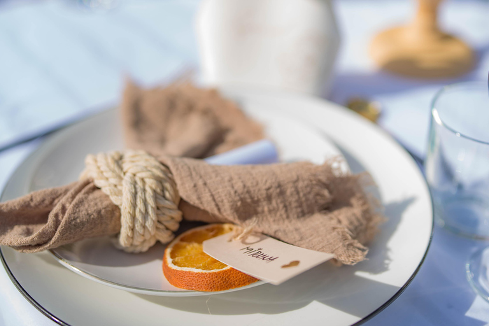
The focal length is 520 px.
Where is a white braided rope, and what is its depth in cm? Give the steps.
Location: (137, 196)
Endpoints: (109, 153), (166, 242)
Span in the image = sqrt((166 - 109)^2 + (242 - 153)^2) = 106 px
Actual span ≈ 5.9 cm
Depth = focal length * actual span / span in the image = 520 * 5.9 / 106 = 28.9 cm
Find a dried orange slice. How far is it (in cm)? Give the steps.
Location: (200, 263)
Endpoints: (167, 247), (250, 283)
Span in the image = sqrt((250 - 167)^2 + (283 - 247)^2) = 90 px
Actual span ≈ 4.8 cm
Depth = focal length * actual span / span in the image = 520 * 4.8 / 90 = 27.7 cm
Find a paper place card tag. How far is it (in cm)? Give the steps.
Location: (263, 257)
Endpoints: (204, 248), (332, 257)
Span in the image = sqrt((332 - 204)^2 + (257 - 248)^2) = 128 px
Actual span ≈ 6.6 cm
Depth = focal length * actual span / span in the image = 520 * 6.6 / 128 = 26.8 cm
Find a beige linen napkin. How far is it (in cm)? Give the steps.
Location: (184, 121)
Endpoints: (121, 113), (262, 130)
Span in the image = sqrt((262 - 121)^2 + (130 - 113)^2) = 142 px
Actual span ≈ 10.7 cm
Depth = focal length * actual span / span in the image = 520 * 10.7 / 142 = 39.2 cm
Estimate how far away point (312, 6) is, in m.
0.444
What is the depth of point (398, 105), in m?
0.489
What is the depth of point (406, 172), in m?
0.350
